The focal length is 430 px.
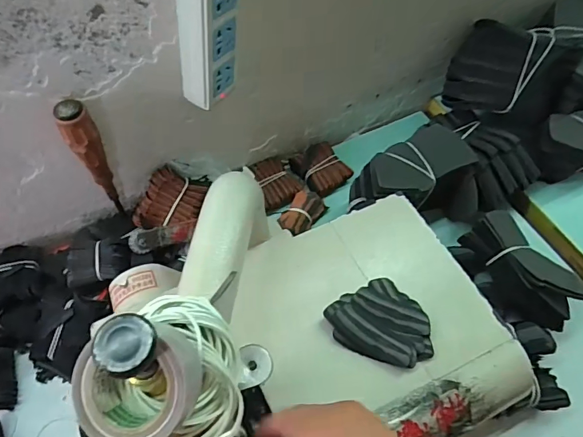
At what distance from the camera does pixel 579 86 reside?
0.605 meters

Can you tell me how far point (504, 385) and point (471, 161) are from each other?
27.8 centimetres

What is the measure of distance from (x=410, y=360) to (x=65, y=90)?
0.395m

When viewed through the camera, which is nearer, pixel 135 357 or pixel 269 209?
pixel 135 357

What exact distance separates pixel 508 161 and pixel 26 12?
1.835 feet

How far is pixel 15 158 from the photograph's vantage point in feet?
1.380

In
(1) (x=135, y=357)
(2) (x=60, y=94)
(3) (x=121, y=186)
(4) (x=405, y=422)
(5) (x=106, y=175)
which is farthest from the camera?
(3) (x=121, y=186)

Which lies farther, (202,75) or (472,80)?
(472,80)

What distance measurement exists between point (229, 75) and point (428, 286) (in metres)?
0.281

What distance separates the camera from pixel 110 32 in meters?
0.371

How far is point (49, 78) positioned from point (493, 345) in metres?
0.462

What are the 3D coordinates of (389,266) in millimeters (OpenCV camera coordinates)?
(94, 46, 422)

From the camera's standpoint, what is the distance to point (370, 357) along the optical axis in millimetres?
376

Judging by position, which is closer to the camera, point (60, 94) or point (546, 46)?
point (60, 94)

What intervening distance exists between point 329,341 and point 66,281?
32.9 centimetres

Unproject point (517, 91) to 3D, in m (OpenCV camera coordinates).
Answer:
(0.293, -0.166, 0.578)

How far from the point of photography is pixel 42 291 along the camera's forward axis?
49.3cm

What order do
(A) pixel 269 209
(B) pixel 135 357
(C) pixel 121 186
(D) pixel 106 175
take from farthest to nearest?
(A) pixel 269 209 > (C) pixel 121 186 > (D) pixel 106 175 > (B) pixel 135 357

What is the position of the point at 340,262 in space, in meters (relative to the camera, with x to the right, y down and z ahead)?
(0.047, 0.043, 0.422)

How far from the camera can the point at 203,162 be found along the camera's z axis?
0.558 metres

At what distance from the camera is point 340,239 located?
436mm

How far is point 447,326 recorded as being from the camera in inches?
15.56

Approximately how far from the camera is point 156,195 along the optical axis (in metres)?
0.526
